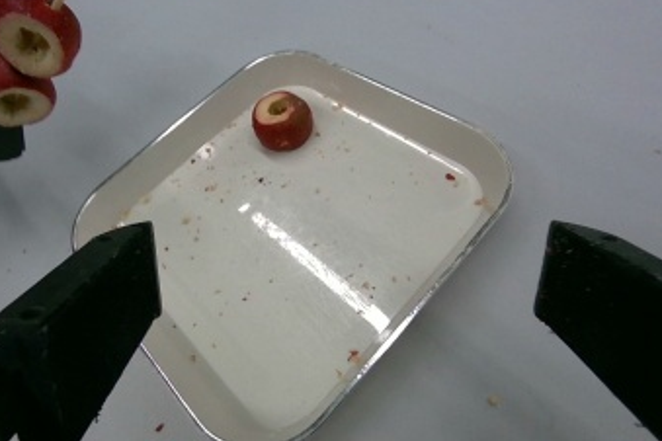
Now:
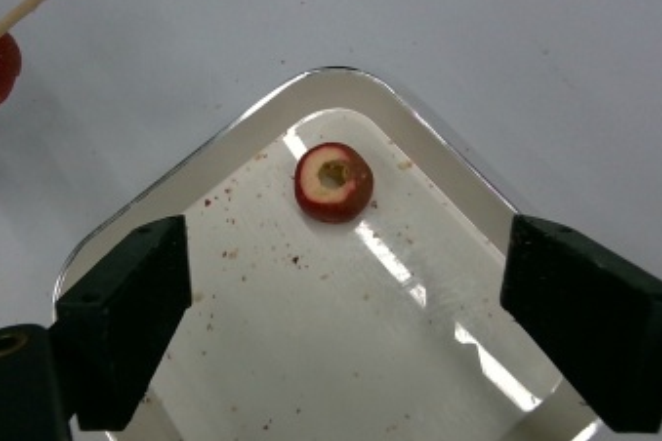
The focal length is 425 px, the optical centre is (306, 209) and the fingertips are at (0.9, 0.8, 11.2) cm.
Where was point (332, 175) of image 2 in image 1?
[278, 108]
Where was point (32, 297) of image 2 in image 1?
[55, 254]
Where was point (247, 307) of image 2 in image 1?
[225, 218]
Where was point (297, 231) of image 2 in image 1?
[261, 162]
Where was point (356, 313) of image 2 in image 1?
[311, 203]
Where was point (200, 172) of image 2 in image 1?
[182, 139]
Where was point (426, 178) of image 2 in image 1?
[354, 110]
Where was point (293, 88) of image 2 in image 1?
[249, 72]
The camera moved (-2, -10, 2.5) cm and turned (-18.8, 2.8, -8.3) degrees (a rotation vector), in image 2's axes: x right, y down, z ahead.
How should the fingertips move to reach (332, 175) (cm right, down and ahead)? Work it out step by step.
In image 1: (278, 108)
Lens distortion: small
Without the rotation = (278, 108) rotated by (18.8, -2.8, 8.3) degrees = (280, -64)
Disparity in y = -64 - 175 = -239 px
Pixels from centre = -64 - 209 = -273 px
Depth = (focal length * move down - pixels from centre * move ahead) / disparity = (425 * (-10) - (-273) * 2.5) / (-239) = (-4250 - (-682.5)) / (-239) = -3567.5 / (-239) = 14.9 cm
Right of the camera = (x - centre x) * depth / focal length = (332 - 306) * 14.9 / 425 = 0.9 cm
Down from the camera = (y - centre y) * depth / focal length = (175 - 209) * 14.9 / 425 = -1.2 cm
From the fingertips = (right, down, depth) - fingertips = (0.9, -1.2, 14.9) - (0.9, 0.8, 11.2) = (0.0, -2.0, 3.7) cm
Between the fingers? no
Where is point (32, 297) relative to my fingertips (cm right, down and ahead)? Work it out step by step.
In image 1: (55, 254)
Lens distortion: small
Without the rotation = (55, 254) rotated by (18.8, -2.8, 8.3) degrees = (23, 71)
Disparity in y = 71 - 297 = -226 px
Pixels from centre = 71 - 209 = -138 px
Depth = (focal length * move down - pixels from centre * move ahead) / disparity = (425 * (-10) - (-138) * 2.5) / (-226) = (-4250 - (-345)) / (-226) = -3905 / (-226) = 17.3 cm
Right of the camera = (x - centre x) * depth / focal length = (32 - 306) * 17.3 / 425 = -11.2 cm
Down from the camera = (y - centre y) * depth / focal length = (297 - 209) * 17.3 / 425 = 3.6 cm
From the fingertips = (right, down, depth) - fingertips = (-11.2, 3.6, 17.3) - (0.9, 0.8, 11.2) = (-12.1, 2.8, 6.1) cm
Between the fingers? no
